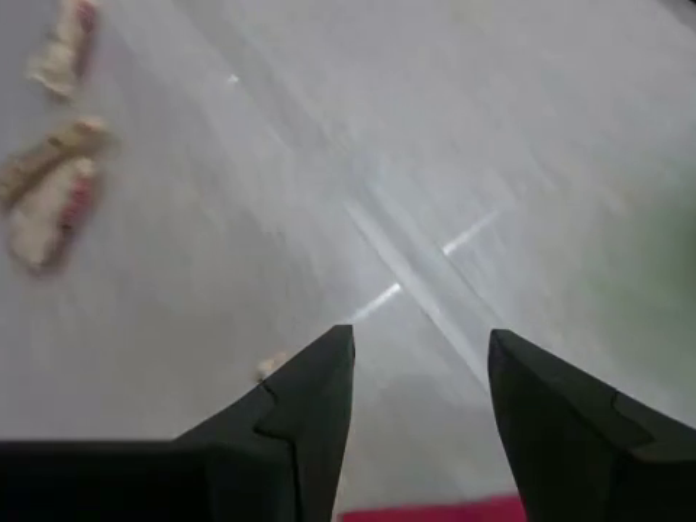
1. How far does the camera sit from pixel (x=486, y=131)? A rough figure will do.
approximately 12 inches
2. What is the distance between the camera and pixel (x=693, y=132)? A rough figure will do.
approximately 11 inches
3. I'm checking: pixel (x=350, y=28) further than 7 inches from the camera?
yes
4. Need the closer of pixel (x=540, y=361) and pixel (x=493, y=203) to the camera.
pixel (x=540, y=361)
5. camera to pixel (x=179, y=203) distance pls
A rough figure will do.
approximately 12 inches
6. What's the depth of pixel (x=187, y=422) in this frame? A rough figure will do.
approximately 10 inches
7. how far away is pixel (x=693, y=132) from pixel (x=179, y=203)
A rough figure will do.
approximately 13 inches
